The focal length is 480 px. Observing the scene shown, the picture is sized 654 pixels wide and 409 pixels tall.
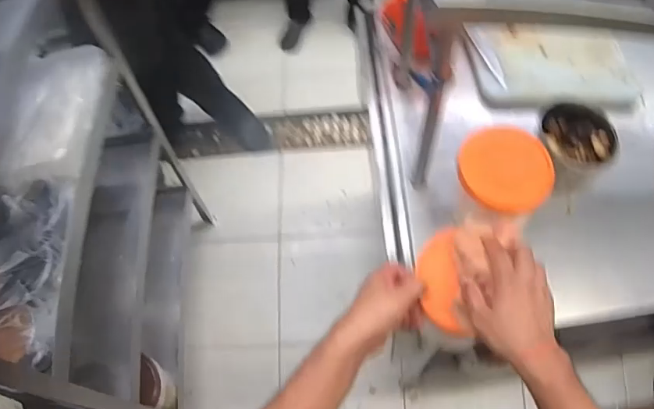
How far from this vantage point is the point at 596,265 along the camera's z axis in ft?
2.467

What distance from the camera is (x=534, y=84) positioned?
87.8 centimetres

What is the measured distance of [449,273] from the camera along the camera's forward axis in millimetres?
589

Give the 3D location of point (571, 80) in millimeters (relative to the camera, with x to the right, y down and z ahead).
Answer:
(493, -259, 863)

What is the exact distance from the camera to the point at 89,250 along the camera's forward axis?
1278 mm

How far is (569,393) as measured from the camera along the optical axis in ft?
1.328

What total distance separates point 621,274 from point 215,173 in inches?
60.55

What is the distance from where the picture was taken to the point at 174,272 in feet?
4.723

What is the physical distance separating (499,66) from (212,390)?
48.24 inches

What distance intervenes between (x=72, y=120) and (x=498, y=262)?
0.848 m

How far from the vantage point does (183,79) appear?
203.9 cm

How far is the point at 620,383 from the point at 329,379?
1.449 m

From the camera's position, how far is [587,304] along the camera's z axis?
0.737 meters

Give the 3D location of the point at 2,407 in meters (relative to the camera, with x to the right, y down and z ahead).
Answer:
(-0.478, 0.285, 0.534)

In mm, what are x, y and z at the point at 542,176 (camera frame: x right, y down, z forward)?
(308, -43, 640)

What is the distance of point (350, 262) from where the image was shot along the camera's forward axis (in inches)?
64.22
